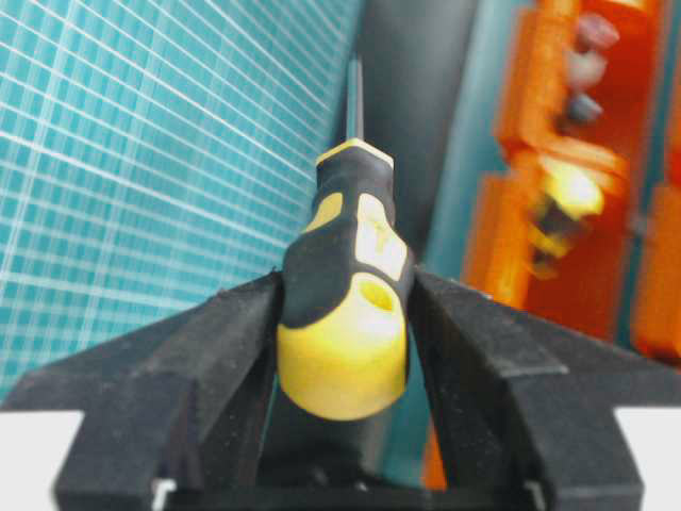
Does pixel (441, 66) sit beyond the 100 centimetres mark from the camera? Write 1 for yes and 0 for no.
0
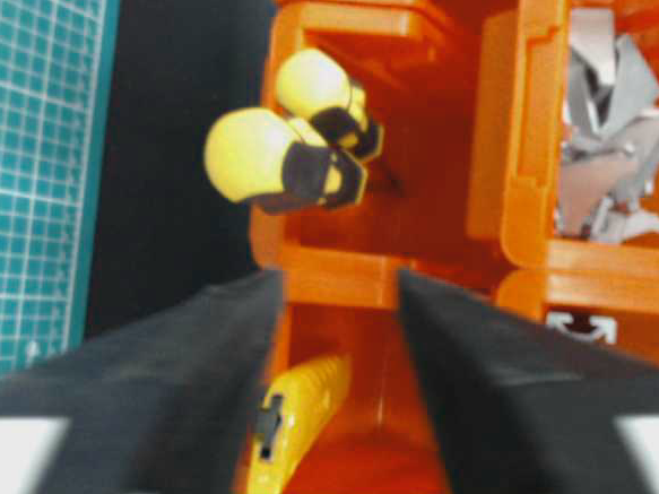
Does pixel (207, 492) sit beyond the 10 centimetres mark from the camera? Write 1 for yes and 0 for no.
0
